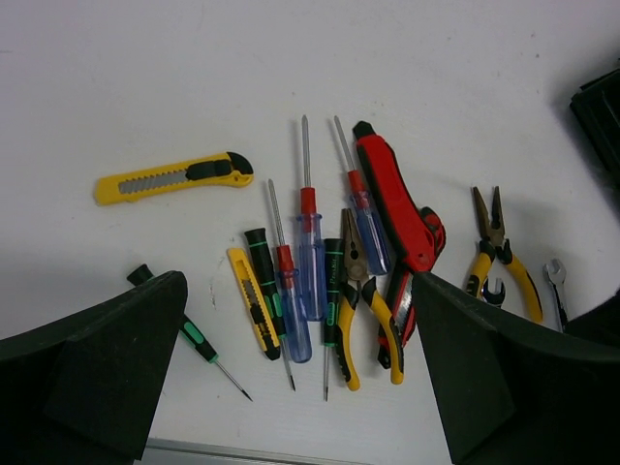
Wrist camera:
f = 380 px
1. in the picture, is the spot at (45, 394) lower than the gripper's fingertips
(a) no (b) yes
b
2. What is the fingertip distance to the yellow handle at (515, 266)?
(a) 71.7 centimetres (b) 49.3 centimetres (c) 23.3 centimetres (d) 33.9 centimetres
d
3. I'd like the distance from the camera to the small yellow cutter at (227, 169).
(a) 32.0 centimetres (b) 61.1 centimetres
a
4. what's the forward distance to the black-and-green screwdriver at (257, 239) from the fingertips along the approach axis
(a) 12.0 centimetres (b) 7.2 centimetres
a
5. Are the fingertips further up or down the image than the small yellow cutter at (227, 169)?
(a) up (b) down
b
